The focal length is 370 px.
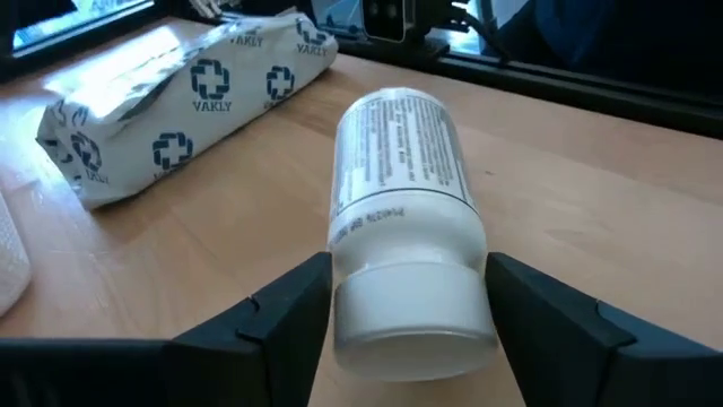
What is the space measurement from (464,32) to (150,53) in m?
0.37

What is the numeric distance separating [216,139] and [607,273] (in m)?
0.22

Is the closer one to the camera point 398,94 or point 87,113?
point 398,94

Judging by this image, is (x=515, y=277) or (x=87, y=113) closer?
(x=515, y=277)

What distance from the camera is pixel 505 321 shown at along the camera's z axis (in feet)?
0.30

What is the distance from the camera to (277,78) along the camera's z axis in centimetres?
24.6

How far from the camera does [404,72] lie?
276 millimetres

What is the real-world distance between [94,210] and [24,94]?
30.4cm

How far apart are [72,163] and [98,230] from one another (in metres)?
0.08

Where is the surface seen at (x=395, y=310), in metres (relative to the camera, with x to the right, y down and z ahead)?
(0.007, 0.023, 0.083)

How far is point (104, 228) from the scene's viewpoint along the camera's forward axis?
20.5cm

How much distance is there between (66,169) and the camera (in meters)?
0.25

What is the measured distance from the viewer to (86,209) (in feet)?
0.68

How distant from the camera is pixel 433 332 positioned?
0.08 m

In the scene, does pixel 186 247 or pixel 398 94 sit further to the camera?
pixel 186 247

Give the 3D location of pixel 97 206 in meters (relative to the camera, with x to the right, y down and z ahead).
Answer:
(-0.163, -0.001, 0.221)

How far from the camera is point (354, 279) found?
92mm

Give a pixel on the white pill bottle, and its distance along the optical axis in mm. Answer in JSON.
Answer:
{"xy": [404, 226], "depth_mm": 96}
